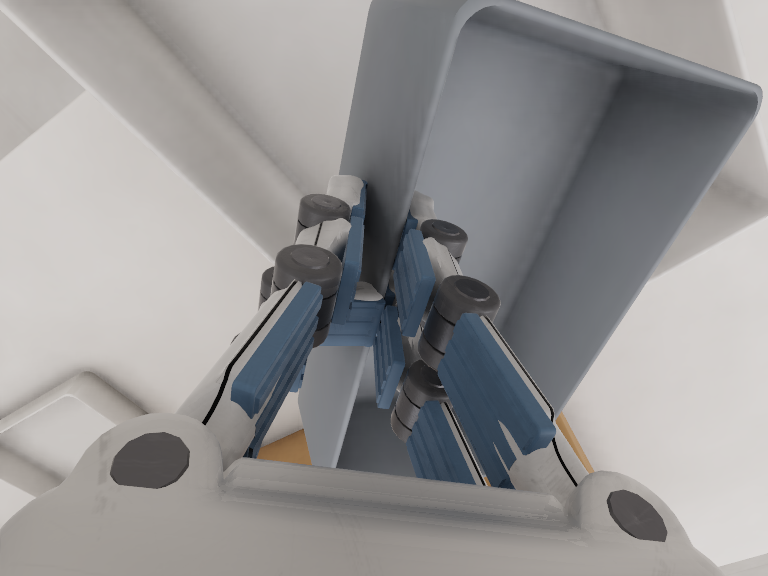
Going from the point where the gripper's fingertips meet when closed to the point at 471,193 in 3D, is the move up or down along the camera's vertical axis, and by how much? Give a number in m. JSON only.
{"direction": "up", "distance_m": 0.040}

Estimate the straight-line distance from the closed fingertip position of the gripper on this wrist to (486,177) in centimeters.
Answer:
9.6

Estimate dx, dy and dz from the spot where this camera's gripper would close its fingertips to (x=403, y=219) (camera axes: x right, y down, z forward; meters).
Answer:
(0.011, -0.013, -0.020)

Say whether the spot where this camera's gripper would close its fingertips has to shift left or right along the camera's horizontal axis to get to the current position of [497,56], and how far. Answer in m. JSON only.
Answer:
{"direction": "right", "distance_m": 0.053}

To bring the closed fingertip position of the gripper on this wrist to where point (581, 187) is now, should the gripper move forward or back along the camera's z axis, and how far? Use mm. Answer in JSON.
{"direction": "forward", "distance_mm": 72}

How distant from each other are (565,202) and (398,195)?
14.0 centimetres

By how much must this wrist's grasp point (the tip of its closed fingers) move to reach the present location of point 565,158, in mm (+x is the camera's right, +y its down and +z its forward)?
(99, -59, 72)

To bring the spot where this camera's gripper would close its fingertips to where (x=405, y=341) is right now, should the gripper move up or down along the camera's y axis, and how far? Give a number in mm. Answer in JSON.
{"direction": "down", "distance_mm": 24}

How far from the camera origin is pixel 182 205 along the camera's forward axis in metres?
0.40

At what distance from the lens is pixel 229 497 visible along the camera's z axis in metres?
0.05

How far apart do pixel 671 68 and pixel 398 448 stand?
8.54 inches

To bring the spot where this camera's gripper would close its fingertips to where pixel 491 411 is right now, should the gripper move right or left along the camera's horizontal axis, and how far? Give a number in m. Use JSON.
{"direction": "right", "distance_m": 0.026}

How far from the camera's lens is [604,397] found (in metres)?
0.56

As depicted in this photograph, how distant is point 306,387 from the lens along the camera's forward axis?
0.768ft

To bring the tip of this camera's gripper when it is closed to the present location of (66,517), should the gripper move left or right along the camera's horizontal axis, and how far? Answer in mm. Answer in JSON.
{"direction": "left", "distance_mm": 24}

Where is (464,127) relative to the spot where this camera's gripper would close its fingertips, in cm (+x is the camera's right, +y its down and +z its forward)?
(4.2, -6.5, 4.3)

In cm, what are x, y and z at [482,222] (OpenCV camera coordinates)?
(5.2, -3.5, 22.6)

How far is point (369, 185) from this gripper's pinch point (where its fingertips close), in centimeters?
2.8

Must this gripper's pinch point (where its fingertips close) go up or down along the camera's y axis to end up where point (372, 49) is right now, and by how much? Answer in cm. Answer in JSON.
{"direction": "up", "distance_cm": 7.5}

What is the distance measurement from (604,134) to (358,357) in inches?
6.40
